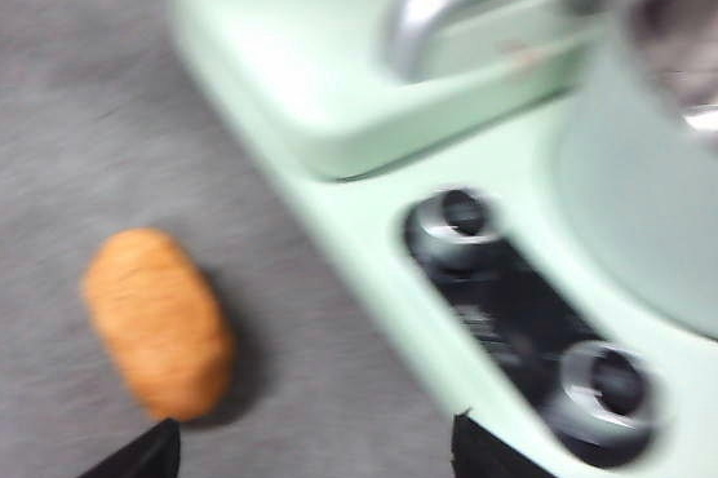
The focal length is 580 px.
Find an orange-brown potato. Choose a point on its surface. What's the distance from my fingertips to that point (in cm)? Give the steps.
Where the fingertips would meet: pixel (319, 436), depth: about 12.3 cm
Orange-brown potato: pixel (158, 321), depth: about 24.9 cm
Forward = object depth - fingertip depth = 24.9 - 12.3 = 12.6 cm
Right of the fingertips: about -6.8 cm
Down from the fingertips: about -1.9 cm
Straight-line distance = sqrt(forward^2 + right^2 + down^2) = sqrt(12.6^2 + (-6.8)^2 + (-1.9)^2) = 14.4 cm
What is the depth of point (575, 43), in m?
0.29
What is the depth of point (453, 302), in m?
0.24
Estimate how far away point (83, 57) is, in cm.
40.2
